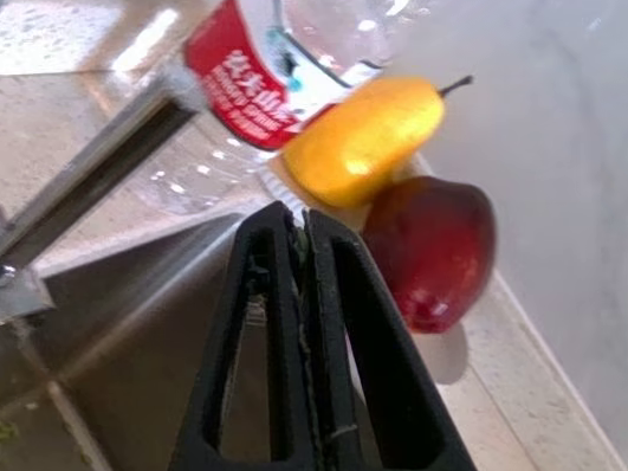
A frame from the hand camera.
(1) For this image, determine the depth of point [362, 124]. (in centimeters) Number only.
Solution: 44.5
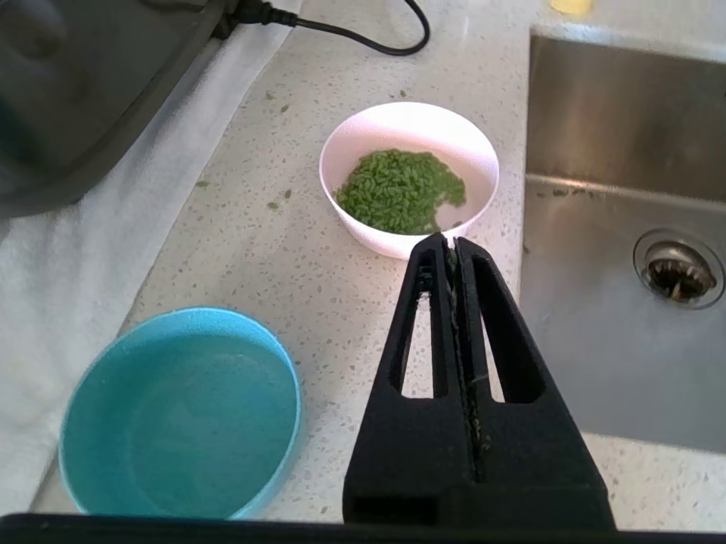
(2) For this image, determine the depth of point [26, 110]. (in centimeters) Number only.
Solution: 23.0
